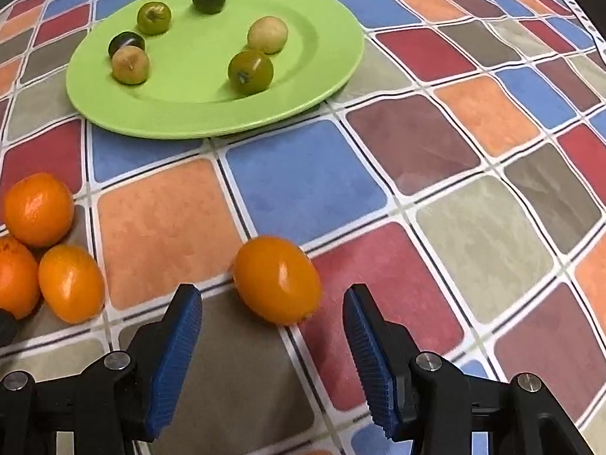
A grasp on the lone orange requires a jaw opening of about 38 mm.
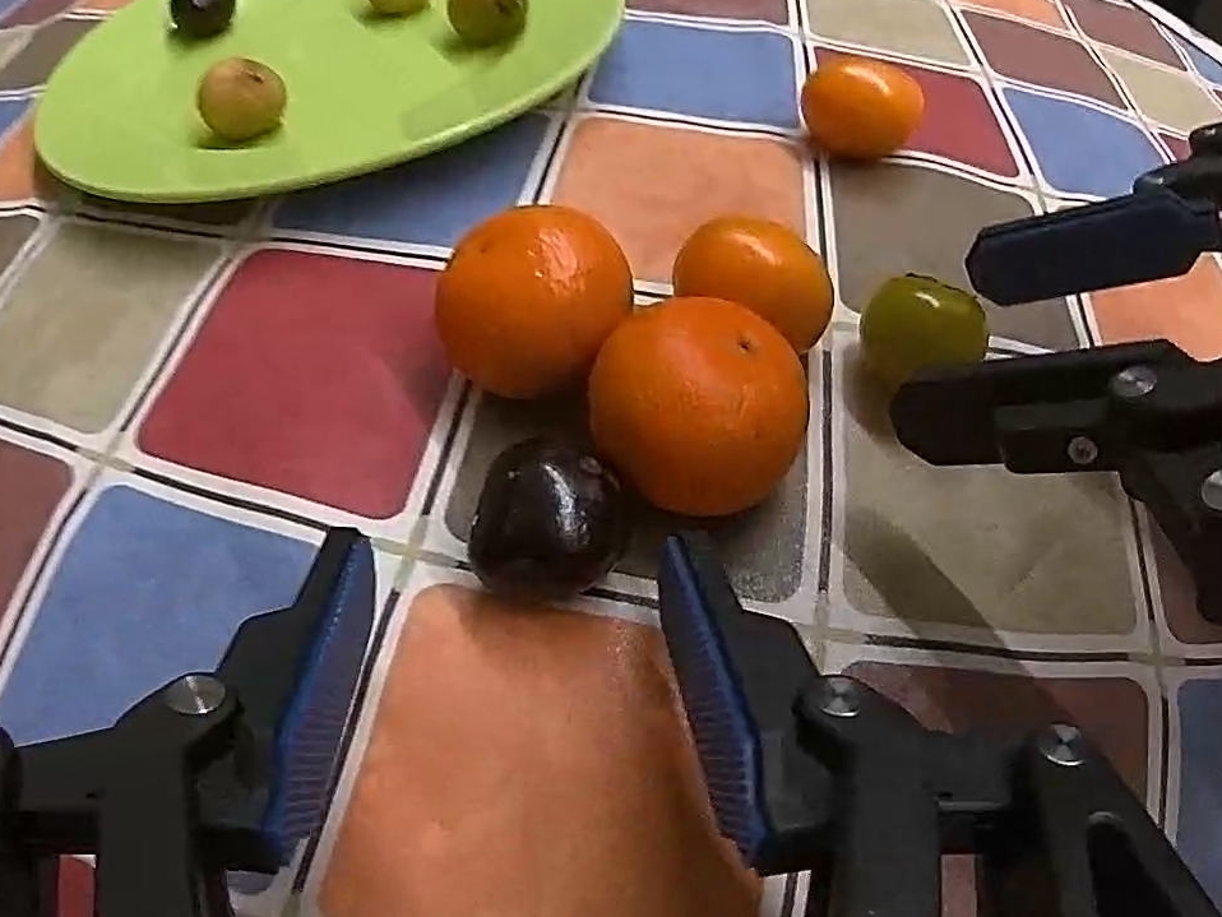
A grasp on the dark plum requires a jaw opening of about 26 mm.
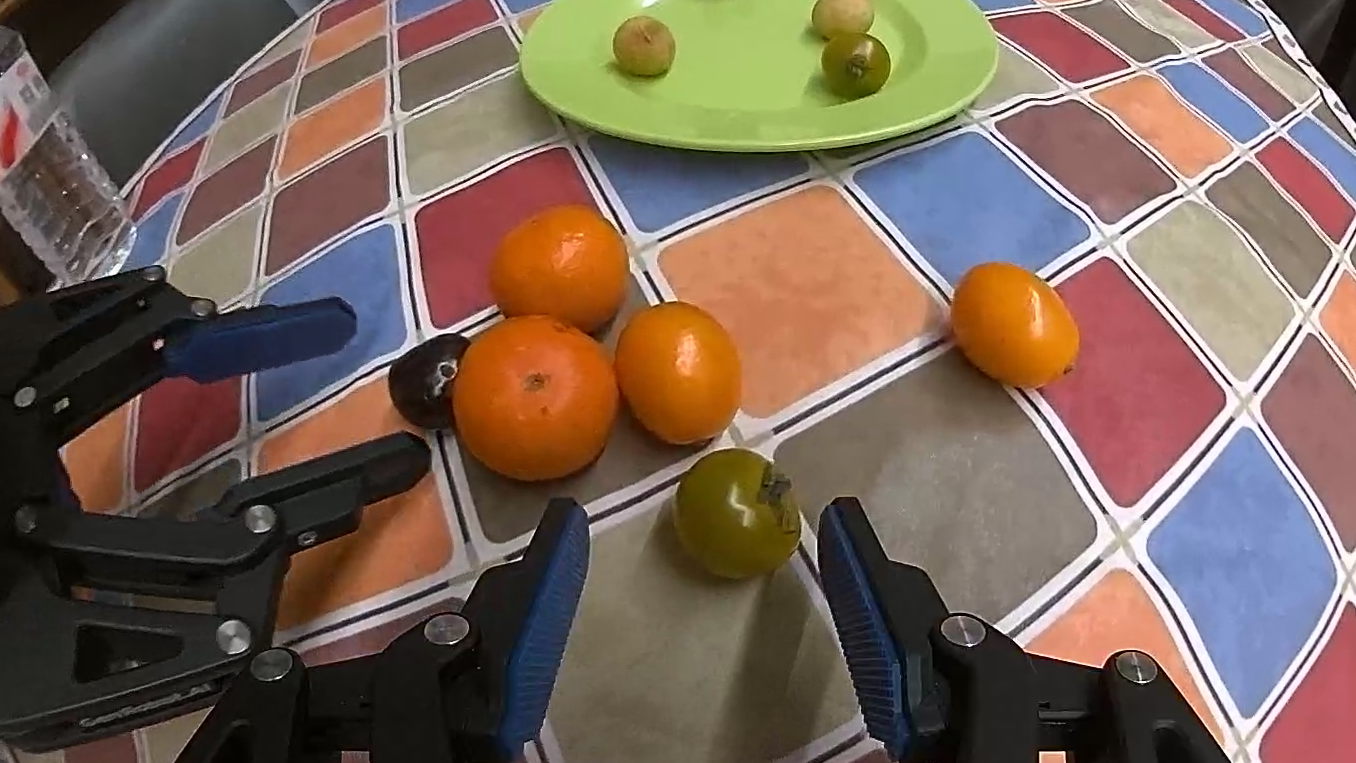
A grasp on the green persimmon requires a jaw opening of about 26 mm.
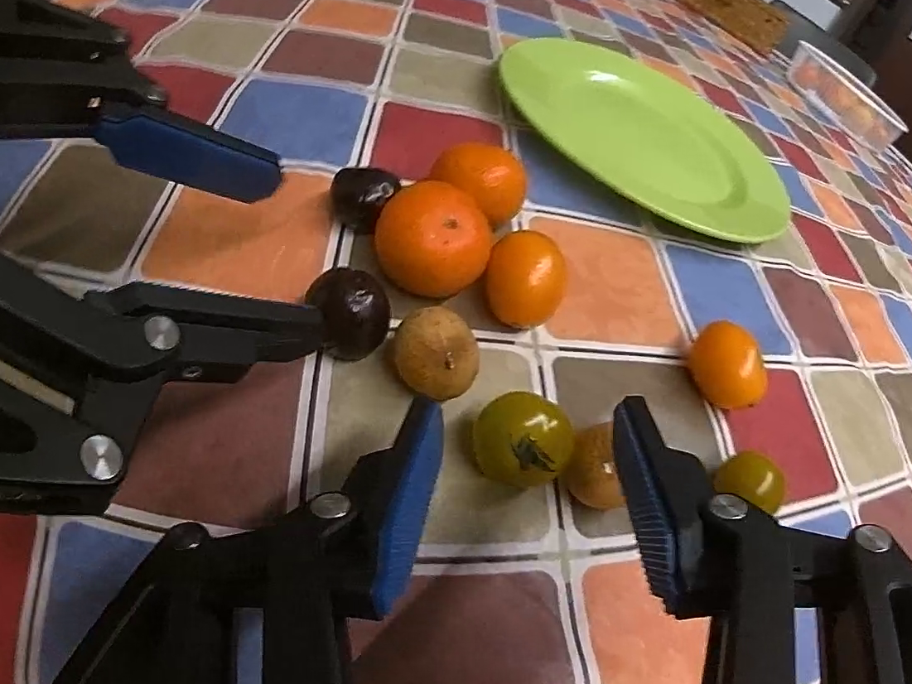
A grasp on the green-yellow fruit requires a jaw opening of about 30 mm.
